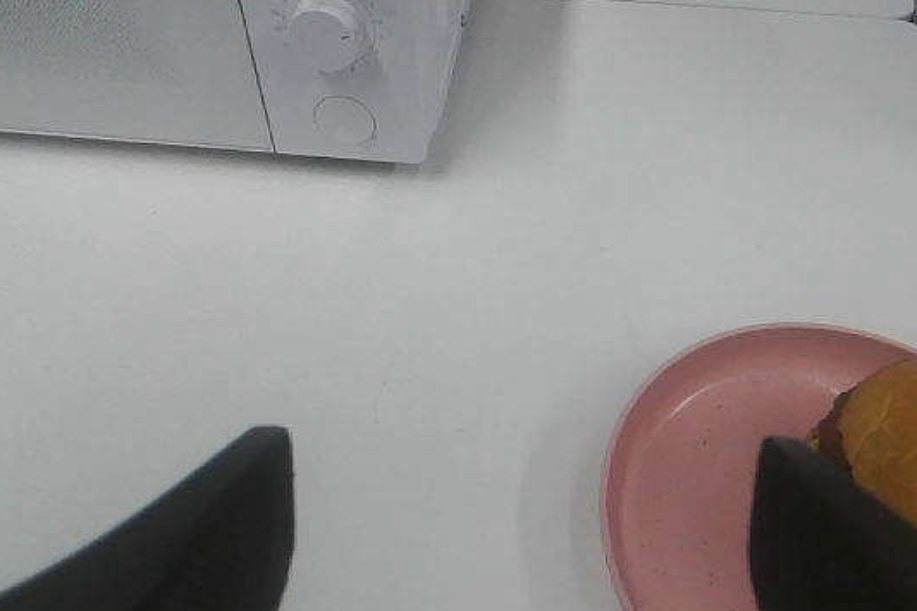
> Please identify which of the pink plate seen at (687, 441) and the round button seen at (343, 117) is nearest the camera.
Closer: the pink plate
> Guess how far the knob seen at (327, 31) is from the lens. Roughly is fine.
Approximately 44 centimetres.
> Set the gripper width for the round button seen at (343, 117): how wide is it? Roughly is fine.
The round button seen at (343, 117): about 3 centimetres.
